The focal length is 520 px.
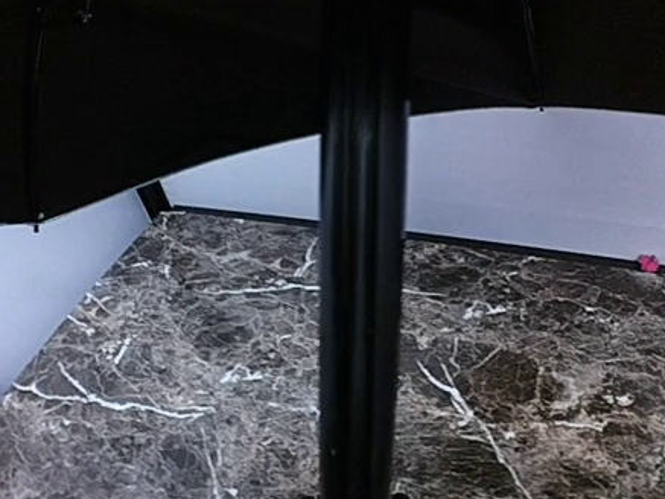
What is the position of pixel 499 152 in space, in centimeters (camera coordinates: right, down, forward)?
(17.7, -10.2, 52.6)

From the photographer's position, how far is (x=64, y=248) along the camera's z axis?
2.214ft

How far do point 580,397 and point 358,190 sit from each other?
1.404 feet

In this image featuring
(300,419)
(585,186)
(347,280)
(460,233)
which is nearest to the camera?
(347,280)

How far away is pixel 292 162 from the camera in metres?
0.648

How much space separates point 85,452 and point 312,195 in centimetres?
41.1

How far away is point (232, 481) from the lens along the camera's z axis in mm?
415

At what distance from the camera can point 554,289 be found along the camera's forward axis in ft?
1.660

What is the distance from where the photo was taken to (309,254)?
0.627 metres

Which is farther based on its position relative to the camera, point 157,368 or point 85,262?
point 85,262

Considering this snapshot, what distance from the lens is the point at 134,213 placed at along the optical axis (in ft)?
2.599

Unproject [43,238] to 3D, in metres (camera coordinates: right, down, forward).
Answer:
(-0.395, -0.016, 0.639)

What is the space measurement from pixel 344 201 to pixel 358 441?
0.103ft

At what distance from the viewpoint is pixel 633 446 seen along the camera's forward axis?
1.173ft

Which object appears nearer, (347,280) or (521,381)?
(347,280)

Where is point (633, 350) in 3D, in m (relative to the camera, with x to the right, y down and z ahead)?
(0.281, 0.095, 0.425)

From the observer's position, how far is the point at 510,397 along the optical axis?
1.393 ft

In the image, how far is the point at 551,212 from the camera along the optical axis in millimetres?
544

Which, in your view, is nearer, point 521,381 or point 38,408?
point 521,381

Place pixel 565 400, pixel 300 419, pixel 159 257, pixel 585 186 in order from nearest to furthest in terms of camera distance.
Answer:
pixel 565 400, pixel 300 419, pixel 585 186, pixel 159 257

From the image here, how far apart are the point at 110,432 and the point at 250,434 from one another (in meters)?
0.155

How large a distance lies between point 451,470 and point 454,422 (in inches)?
1.84

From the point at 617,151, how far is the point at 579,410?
25.7cm
